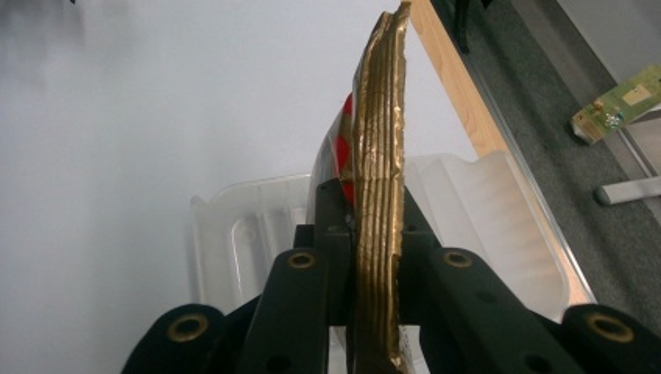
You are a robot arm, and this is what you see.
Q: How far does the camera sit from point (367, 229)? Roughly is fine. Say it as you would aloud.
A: eight centimetres
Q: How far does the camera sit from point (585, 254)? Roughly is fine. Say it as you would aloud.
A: one hundred twelve centimetres
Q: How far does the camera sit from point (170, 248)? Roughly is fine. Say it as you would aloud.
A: twenty-nine centimetres
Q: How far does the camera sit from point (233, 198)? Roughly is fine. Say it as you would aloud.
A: twenty-seven centimetres
